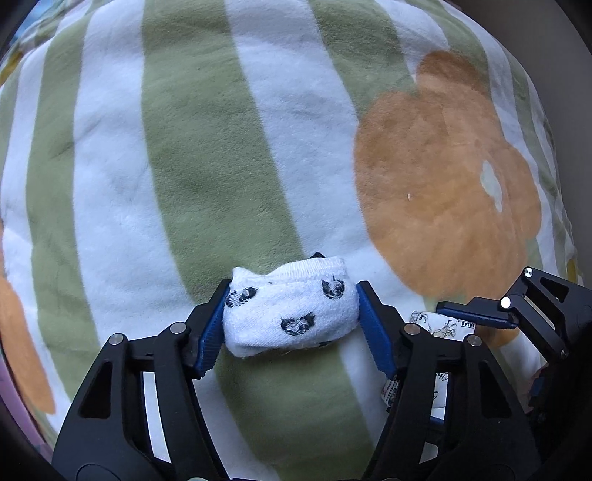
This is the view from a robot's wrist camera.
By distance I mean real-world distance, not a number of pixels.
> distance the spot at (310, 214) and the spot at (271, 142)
47 millimeters
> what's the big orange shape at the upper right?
It's a flower print on the striped fabric.
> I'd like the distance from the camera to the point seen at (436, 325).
111 millimeters
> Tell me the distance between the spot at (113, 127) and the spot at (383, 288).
202 millimeters
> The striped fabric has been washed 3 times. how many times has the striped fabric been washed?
It has been washed 3 times.
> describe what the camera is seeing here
A black gripper with blue pads holds a small white folded sock-like cloth with dark animal-face prints over a green and white striped fabric with orange flowers, with a second gripper at the right by another patterned white item.
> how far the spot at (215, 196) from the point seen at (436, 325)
148 millimeters
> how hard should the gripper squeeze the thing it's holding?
Gently, it's soft fabric.
